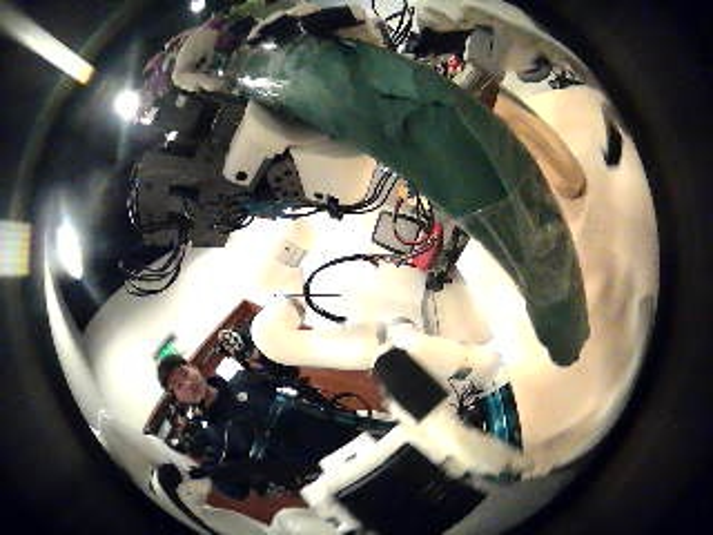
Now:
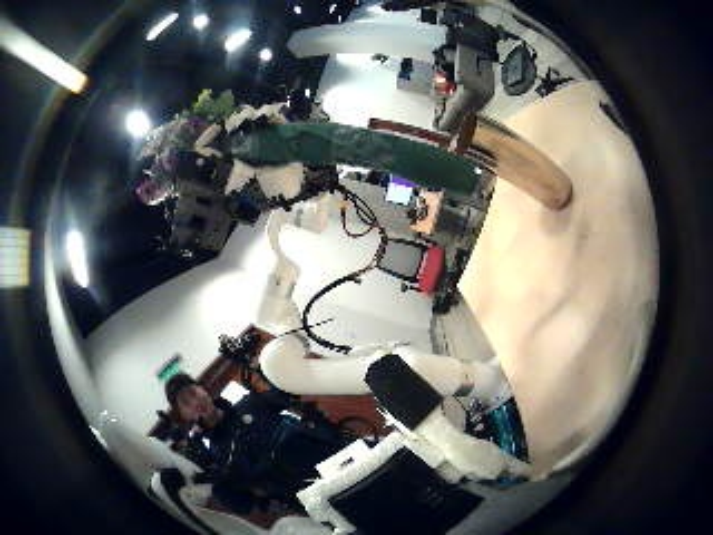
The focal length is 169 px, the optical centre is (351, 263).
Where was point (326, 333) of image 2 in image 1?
[320, 306]
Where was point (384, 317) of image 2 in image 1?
[378, 291]
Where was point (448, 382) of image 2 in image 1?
[448, 367]
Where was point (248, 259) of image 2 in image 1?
[240, 232]
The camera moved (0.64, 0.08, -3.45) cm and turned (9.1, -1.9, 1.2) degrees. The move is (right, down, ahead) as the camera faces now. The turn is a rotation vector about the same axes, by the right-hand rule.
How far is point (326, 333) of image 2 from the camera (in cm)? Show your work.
In image 1: (320, 306)
Lens distortion: small
With the camera's turn undone = (320, 306) rotated by (-9.1, 1.9, -1.2) degrees = (325, 336)
Disparity in y = 336 - 333 = 3 px, too small to triangulate
Depth by eye: about 186.3 cm
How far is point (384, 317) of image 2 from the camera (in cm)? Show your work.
In image 1: (378, 291)
Lens distortion: small
With the camera's turn undone = (378, 291) rotated by (-9.1, 1.9, -1.2) degrees = (386, 319)
Disparity in x = 386 - 384 = 2 px, too small to triangulate
Depth by eye: about 215.5 cm
